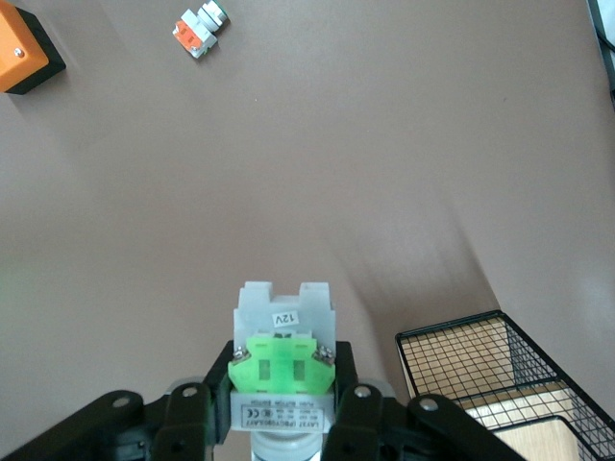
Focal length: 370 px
Prompt: Tell me the distance between the camera and the spot at pixel (183, 150).
(1) 0.725 m (2) 0.494 m (3) 1.065 m
Response: 2

Prompt: quick check: the spot at pixel (474, 195) or the spot at pixel (139, 414) closer to cam?
(1) the spot at pixel (139, 414) (2) the spot at pixel (474, 195)
Response: 1

Prompt: The spot at pixel (474, 195) and the spot at pixel (133, 162): distance?
(1) 0.799 m (2) 0.461 m
Response: 2

Prompt: How far does the spot at pixel (133, 162) lie from the point of view of this shot?
(1) 0.501 m (2) 0.329 m
Response: 1

Prompt: I want to know how far the spot at pixel (147, 388) is from the camera.
(1) 0.595 m (2) 0.275 m
Response: 1

Prompt: distance from camera to the spot at pixel (448, 113)?
(1) 0.470 m (2) 0.266 m
Response: 1

Prompt: Could you work out the distance between the spot at pixel (139, 414) and the spot at pixel (448, 113)?
(1) 0.473 m (2) 0.232 m
Response: 1

